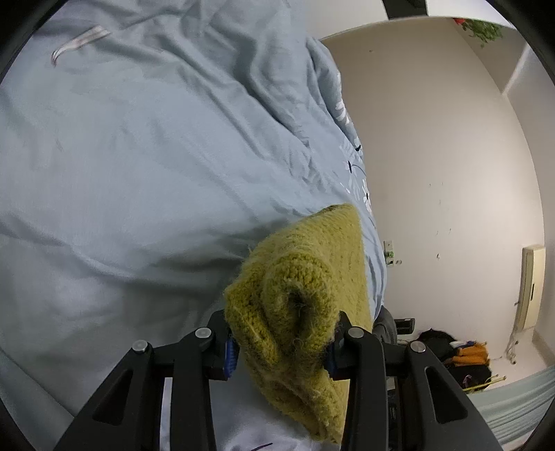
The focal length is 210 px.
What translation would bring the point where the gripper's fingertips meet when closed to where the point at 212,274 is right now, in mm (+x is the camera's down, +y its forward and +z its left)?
(-3, 39, 53)

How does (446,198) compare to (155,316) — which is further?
(446,198)

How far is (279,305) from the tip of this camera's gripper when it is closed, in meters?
0.056

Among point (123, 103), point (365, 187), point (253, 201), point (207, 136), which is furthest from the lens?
point (365, 187)

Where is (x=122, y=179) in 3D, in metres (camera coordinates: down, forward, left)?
(-0.040, 0.115, 0.106)

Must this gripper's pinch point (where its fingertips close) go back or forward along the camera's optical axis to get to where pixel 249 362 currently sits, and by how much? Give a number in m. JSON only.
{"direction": "back", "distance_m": 0.043}

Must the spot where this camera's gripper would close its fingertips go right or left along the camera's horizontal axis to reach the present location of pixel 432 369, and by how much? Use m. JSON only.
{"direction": "right", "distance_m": 0.057}

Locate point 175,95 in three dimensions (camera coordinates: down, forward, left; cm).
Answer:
(-13.3, 15.0, 9.4)

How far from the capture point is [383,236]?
1.727 meters

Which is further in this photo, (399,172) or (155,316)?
(399,172)

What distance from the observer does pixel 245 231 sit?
0.690 ft

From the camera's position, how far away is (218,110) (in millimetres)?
196

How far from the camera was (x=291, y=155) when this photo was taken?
288mm

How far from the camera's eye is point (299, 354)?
7.6 cm

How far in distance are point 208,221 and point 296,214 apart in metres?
0.139

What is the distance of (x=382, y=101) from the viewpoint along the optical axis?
4.871ft

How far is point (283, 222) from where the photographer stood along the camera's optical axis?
26.1cm

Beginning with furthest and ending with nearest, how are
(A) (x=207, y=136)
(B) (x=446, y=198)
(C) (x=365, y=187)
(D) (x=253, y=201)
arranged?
(B) (x=446, y=198)
(C) (x=365, y=187)
(D) (x=253, y=201)
(A) (x=207, y=136)

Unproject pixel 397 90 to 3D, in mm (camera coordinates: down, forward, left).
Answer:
(-1370, 1372, -1130)

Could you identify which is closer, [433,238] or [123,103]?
[123,103]

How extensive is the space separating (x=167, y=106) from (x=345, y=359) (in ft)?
0.714

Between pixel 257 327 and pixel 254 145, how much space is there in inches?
8.71

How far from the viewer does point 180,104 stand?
0.155 metres

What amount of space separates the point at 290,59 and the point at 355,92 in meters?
1.973

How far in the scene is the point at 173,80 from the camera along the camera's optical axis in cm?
14.5

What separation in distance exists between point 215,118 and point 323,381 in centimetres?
23.9

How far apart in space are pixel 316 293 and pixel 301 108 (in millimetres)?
303
